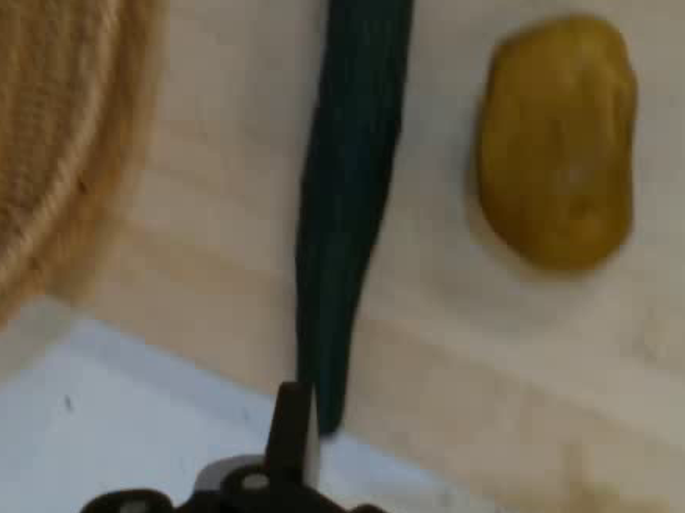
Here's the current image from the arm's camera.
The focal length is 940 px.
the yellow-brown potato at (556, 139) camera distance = 33.7 centimetres
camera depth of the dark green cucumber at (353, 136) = 37.7 centimetres
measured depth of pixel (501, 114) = 34.6 centimetres
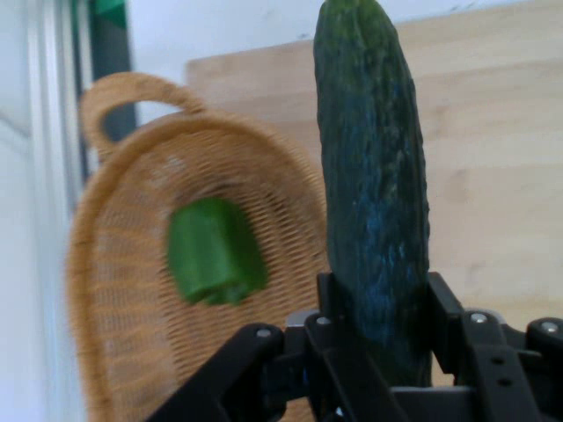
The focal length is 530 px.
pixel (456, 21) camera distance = 39.3 centimetres
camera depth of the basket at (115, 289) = 48.8 centimetres
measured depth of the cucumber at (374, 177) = 15.2 centimetres
